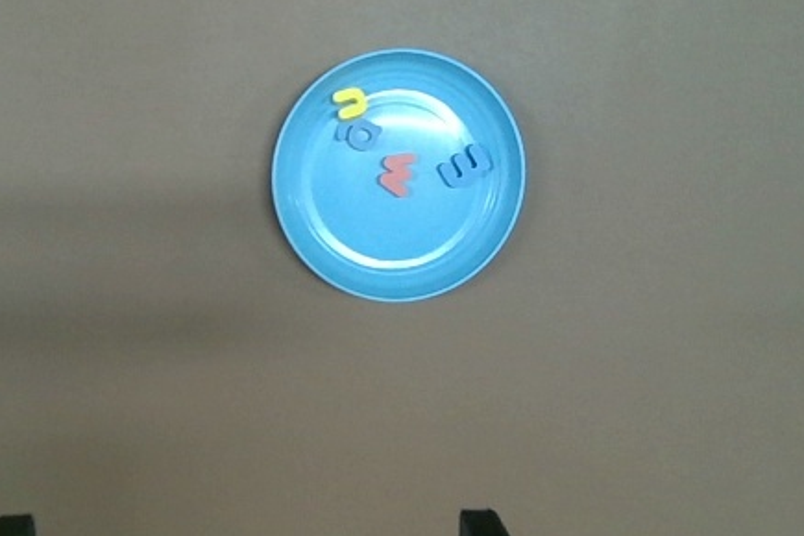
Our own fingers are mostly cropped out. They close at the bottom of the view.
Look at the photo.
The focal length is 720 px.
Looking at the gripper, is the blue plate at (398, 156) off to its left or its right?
Right.
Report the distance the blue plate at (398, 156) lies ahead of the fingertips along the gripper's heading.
418 millimetres.
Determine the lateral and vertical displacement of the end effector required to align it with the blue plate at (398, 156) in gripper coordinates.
Right: 94 millimetres, up: 96 millimetres.
